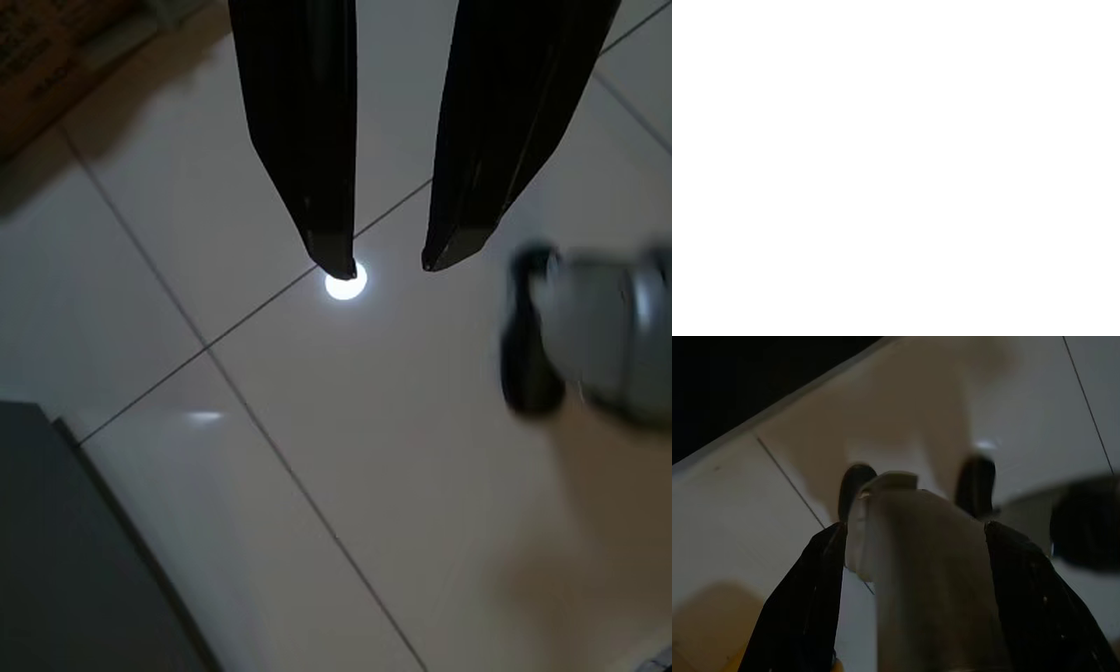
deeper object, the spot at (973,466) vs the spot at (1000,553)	spot at (973,466)
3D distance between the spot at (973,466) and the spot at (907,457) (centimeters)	12.8
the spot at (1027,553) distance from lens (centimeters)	9.0
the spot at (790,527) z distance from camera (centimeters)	56.3
